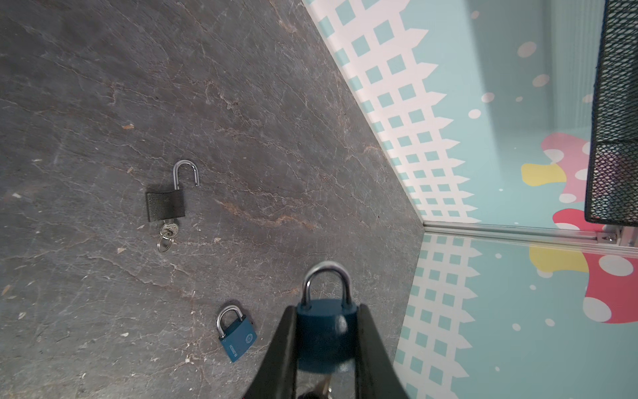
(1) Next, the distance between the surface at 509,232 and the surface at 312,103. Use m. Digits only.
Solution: 0.658
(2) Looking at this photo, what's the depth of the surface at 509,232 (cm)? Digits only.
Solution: 64.0
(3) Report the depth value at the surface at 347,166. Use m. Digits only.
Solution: 0.465
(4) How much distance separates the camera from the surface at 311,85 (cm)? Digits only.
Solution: 39.4
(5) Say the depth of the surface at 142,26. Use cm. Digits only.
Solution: 22.8
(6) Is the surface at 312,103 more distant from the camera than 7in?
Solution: yes
